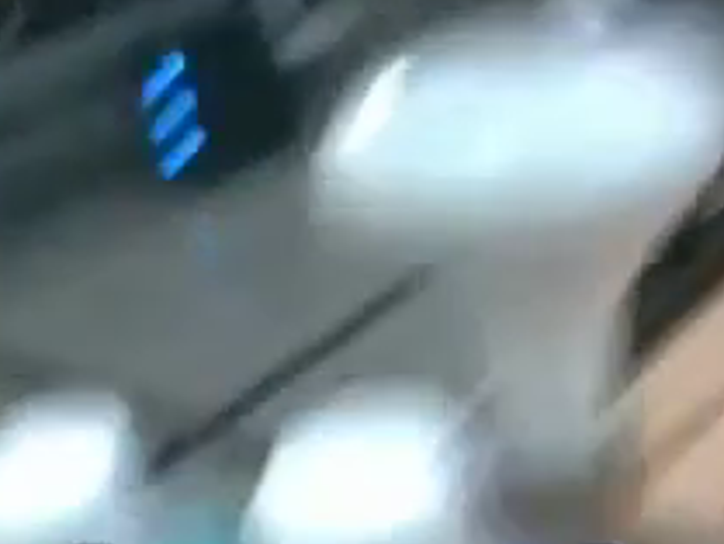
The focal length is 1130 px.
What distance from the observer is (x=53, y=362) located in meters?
2.68

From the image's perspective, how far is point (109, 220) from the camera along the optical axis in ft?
11.71

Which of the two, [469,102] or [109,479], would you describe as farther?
[469,102]

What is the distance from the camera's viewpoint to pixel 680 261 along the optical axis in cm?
52.0

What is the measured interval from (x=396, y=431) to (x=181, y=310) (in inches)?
106.58

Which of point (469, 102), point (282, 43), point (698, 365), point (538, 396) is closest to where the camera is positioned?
point (469, 102)

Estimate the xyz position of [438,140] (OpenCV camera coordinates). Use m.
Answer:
(0.015, -0.027, 0.241)

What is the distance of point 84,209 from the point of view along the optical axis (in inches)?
145.58

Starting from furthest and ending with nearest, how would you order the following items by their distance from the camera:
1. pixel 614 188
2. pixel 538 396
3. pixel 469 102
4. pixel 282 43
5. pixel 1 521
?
1. pixel 282 43
2. pixel 538 396
3. pixel 469 102
4. pixel 614 188
5. pixel 1 521

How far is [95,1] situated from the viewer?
11.773ft

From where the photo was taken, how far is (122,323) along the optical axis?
2.79 m

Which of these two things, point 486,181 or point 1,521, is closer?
point 1,521

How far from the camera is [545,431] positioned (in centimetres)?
28.1

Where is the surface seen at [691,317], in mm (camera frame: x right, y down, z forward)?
(142, 21, 503)

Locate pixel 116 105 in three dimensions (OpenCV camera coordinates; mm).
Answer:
(-839, -559, 3828)

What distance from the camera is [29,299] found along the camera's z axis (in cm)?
307.7

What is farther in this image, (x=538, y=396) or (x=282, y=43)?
(x=282, y=43)

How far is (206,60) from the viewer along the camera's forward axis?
3529 mm

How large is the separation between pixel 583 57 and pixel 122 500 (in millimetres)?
152

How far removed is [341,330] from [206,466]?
1.747 ft

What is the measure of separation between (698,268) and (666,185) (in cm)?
30.0
